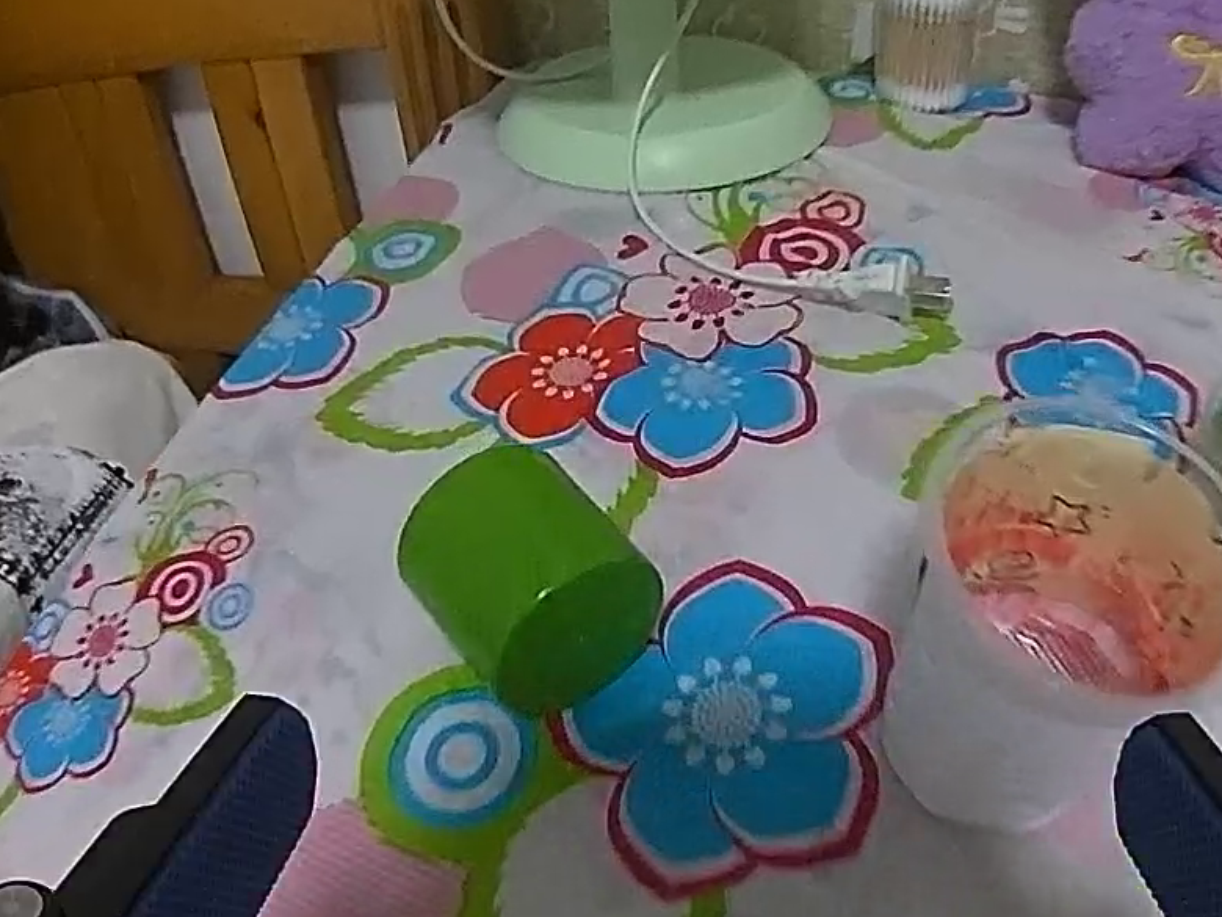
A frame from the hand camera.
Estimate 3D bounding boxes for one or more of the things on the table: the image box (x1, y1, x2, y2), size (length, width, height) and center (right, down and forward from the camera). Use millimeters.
green cup: [398, 442, 663, 715]; [48, 46, 49]; [-21, 35, 236] mm

